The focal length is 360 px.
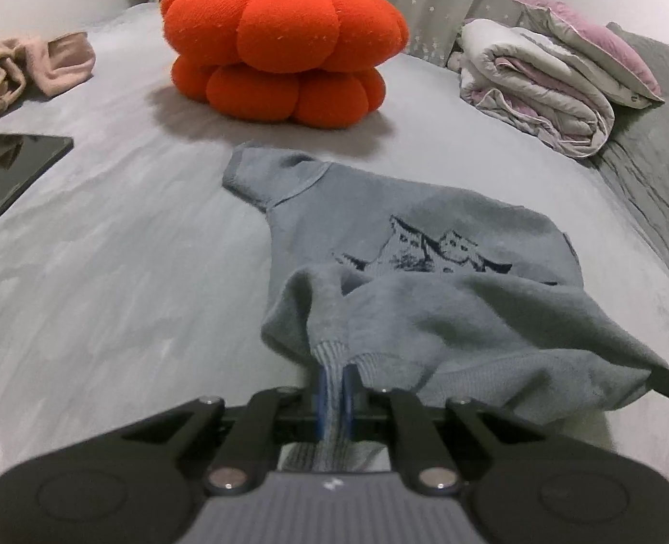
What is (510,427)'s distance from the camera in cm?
7.6

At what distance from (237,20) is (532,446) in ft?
1.459

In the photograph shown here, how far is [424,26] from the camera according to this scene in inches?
73.41

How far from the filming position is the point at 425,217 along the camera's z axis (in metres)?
0.383

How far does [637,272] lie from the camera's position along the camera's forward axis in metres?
0.513

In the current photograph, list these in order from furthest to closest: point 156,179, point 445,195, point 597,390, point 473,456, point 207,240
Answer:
point 445,195 > point 156,179 > point 207,240 > point 597,390 > point 473,456

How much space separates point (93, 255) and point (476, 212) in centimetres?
42.0

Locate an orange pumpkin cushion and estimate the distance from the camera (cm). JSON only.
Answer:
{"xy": [283, 40], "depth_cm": 34.0}

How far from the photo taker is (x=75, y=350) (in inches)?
7.82

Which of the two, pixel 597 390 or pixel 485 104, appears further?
pixel 485 104

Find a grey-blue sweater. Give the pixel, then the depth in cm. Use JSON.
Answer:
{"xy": [412, 247], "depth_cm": 35.8}

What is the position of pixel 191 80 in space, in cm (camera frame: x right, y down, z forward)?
(-21.6, -29.2, 45.5)

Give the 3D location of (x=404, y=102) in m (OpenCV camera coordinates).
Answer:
(0.156, -0.379, 0.727)

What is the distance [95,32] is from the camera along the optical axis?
0.779 m

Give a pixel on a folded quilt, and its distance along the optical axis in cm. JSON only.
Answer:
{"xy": [537, 88], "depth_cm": 81.6}

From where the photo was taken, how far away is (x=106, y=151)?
0.356 meters

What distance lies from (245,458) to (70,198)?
36.1cm

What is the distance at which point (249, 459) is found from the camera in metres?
0.061

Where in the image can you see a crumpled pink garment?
(18, 71)

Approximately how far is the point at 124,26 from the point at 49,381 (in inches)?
49.73

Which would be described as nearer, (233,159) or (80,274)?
(80,274)
